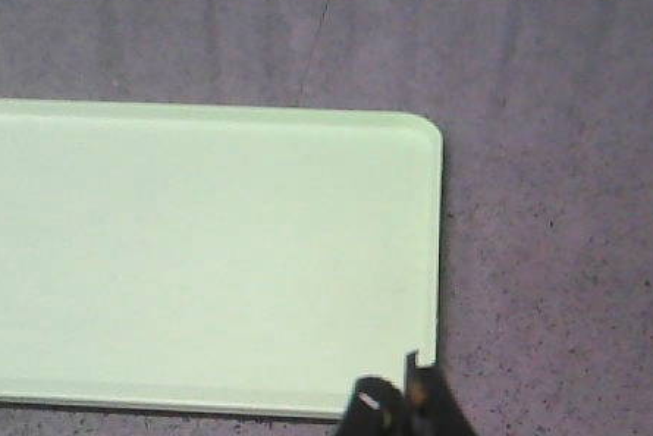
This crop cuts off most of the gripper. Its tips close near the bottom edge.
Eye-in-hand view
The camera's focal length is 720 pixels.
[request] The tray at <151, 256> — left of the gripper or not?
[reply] yes
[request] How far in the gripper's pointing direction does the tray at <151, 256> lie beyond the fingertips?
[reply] Something like 11.8 in.
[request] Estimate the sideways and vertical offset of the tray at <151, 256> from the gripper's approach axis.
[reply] It's 5.7 in left and 3.7 in down in the gripper's frame.
